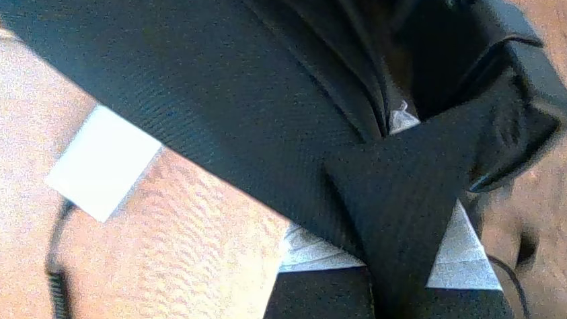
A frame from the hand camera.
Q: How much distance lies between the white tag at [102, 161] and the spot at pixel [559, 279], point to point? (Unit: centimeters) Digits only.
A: 75.5
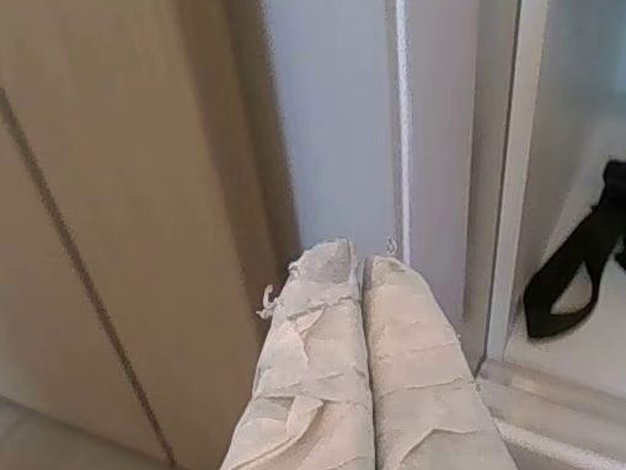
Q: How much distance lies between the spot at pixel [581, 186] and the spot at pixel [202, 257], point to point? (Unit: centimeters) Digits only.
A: 62.0
